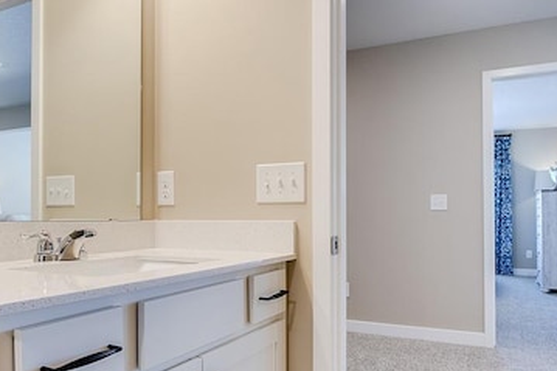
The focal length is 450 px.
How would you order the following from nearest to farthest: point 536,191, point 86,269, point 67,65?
1. point 86,269
2. point 67,65
3. point 536,191

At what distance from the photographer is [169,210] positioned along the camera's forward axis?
1.62 meters

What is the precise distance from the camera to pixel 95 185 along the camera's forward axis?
4.85 ft

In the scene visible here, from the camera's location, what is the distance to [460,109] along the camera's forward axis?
357 centimetres

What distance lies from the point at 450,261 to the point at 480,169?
0.73 metres

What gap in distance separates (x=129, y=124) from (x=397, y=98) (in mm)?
2720

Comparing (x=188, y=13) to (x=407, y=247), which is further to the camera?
(x=407, y=247)

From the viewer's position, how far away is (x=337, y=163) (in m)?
1.39

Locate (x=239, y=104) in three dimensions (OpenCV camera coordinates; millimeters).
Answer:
(-128, -262, 1505)

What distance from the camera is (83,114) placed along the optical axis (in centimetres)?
147

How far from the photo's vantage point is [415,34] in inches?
143

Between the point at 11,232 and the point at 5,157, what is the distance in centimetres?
21

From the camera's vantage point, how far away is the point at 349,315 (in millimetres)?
3851

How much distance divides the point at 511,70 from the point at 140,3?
2.88 m

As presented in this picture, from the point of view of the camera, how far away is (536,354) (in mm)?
3149

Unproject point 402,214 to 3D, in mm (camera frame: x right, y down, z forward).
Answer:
(1010, 247, 3704)

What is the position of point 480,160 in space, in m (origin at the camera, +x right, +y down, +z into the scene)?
(1.53, -0.18, 3.47)

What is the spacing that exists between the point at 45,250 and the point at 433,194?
9.93ft

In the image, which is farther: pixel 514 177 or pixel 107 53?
pixel 514 177

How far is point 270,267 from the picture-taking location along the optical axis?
4.27 ft

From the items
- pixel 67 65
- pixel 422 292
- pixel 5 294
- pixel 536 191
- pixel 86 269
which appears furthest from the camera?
pixel 536 191

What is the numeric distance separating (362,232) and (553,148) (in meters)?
5.29

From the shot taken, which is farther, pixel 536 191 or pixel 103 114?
pixel 536 191
